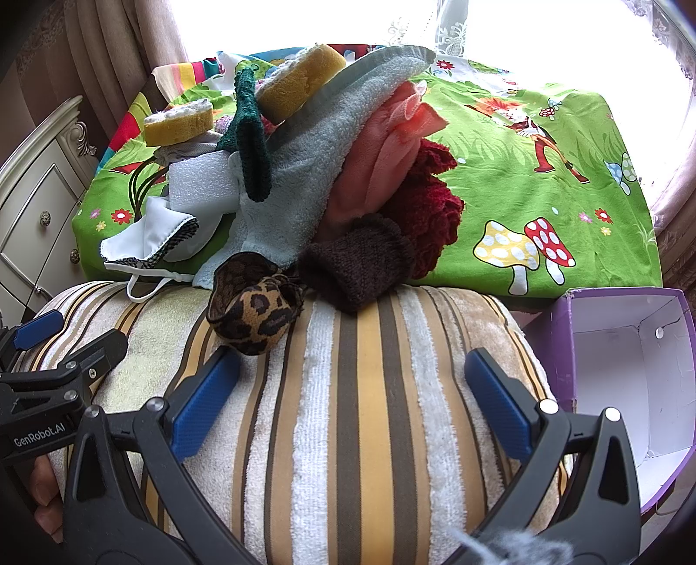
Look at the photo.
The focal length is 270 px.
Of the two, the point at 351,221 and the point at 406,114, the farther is the point at 351,221.
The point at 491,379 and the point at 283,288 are 9.3 cm apart.
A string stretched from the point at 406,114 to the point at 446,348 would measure 11.6 cm.
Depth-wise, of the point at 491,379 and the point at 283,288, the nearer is the point at 491,379.
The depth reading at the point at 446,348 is 10.5 cm.
